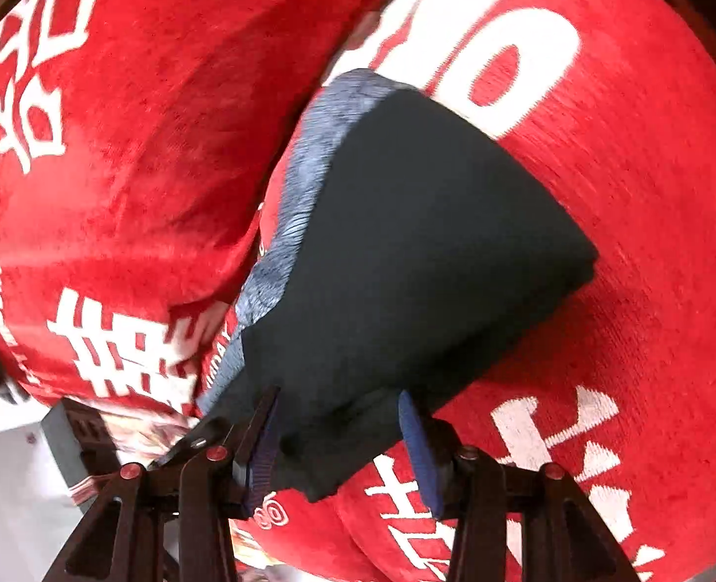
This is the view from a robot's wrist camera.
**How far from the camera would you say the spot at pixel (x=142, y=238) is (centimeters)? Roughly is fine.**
26 cm, roughly.

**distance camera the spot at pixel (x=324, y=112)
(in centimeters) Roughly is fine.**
Roughly 14 cm from the viewpoint.

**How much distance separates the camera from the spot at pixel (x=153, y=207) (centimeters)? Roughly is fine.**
The spot at pixel (x=153, y=207) sits about 23 cm away.

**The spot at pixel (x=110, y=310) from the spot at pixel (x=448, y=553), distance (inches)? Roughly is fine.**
Somewhere around 18 in.

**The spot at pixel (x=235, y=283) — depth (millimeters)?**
The camera is 386 mm from the spot at pixel (x=235, y=283).

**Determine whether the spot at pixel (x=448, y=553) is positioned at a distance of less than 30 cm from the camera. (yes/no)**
yes

